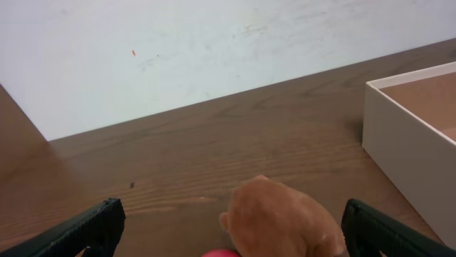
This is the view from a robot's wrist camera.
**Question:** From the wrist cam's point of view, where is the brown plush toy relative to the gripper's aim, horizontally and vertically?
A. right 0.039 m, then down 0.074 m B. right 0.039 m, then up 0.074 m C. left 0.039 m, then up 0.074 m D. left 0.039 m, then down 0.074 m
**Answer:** A.

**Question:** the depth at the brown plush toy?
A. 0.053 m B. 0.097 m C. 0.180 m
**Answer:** C.

